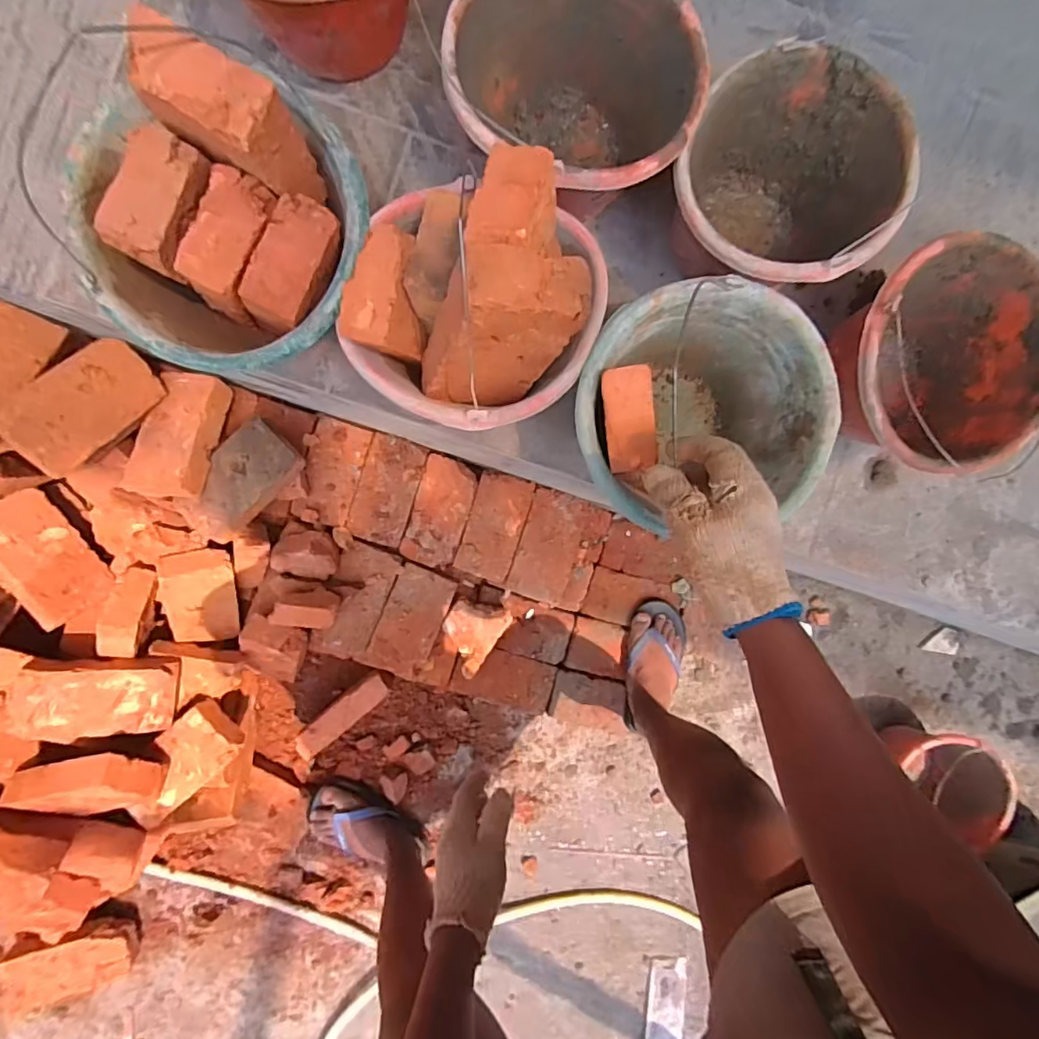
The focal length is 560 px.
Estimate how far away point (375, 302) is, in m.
0.495
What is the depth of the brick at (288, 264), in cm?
49.4
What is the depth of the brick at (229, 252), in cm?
49.6
